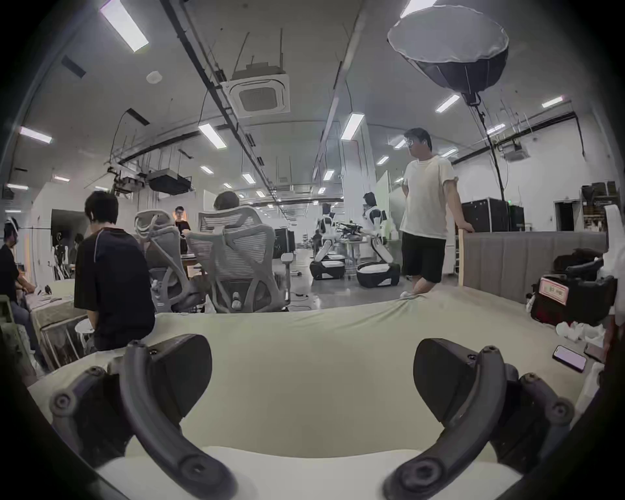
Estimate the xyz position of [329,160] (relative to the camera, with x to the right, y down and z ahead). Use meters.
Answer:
(0.630, -3.479, 6.596)

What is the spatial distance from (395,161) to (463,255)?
6.894 m

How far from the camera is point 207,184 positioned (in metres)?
6.508

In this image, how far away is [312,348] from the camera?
1.894ft

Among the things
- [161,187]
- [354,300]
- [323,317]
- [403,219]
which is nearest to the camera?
[323,317]

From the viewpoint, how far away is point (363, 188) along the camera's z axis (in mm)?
5659

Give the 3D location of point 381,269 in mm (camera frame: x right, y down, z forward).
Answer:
(1073, 290, 2757)

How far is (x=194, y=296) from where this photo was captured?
131.2 centimetres

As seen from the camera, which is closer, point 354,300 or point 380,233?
point 354,300

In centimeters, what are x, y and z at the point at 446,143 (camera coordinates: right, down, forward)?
(574.5, -461.2, 573.1)

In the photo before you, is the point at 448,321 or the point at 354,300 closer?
the point at 448,321

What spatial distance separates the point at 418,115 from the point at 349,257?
543.7 centimetres

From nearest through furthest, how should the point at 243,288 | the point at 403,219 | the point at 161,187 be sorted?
the point at 243,288, the point at 403,219, the point at 161,187

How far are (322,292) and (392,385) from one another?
8.053 feet

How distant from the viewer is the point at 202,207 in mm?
5806

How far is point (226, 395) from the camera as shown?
335 millimetres

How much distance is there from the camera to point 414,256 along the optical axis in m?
1.419

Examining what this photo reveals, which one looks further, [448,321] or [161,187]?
[161,187]

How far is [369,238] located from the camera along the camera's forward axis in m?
2.950

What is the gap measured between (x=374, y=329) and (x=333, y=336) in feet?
0.540

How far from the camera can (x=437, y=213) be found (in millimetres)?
1200

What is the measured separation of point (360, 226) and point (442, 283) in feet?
5.402

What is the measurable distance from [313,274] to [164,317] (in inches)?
117.63
